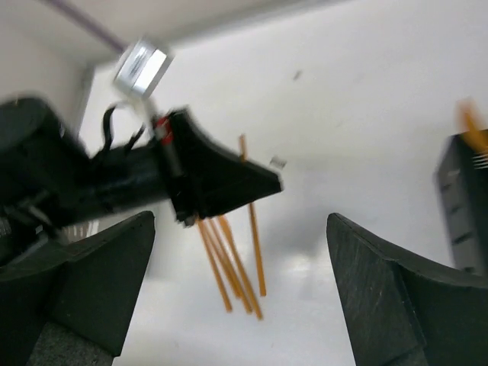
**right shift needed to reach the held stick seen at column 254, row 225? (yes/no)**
yes

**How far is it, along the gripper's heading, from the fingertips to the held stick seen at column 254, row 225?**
6.9in

